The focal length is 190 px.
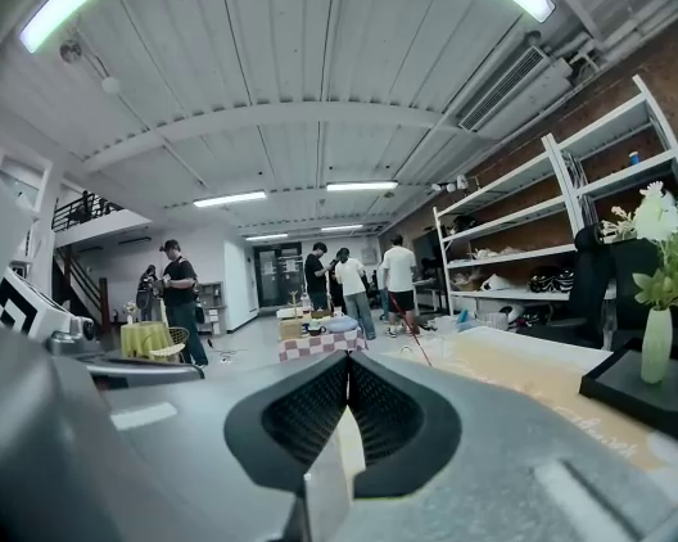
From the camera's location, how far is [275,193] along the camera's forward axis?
142.12 inches

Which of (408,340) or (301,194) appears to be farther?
(301,194)

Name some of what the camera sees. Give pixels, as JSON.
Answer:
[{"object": "stick", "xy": [412, 333]}]

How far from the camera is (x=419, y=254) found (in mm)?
4047

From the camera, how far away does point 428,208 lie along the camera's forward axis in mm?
3978

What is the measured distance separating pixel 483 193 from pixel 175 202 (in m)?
5.270

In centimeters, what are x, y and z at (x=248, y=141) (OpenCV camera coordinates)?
(-119.3, -163.9, 207.8)

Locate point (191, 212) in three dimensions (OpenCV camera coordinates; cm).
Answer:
(-338.0, -127.3, 374.6)

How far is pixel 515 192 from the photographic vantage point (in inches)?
72.70

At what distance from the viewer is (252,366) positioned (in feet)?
8.240

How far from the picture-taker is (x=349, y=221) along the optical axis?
18.048 feet

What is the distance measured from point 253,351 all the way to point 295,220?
3.666m

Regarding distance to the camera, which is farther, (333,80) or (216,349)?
(216,349)

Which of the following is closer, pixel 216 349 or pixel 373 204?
pixel 216 349

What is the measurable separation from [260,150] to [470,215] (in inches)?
134.67

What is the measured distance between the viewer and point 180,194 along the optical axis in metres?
2.924

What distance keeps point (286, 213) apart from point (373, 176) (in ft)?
8.085

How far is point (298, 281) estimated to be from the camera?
5.720 m
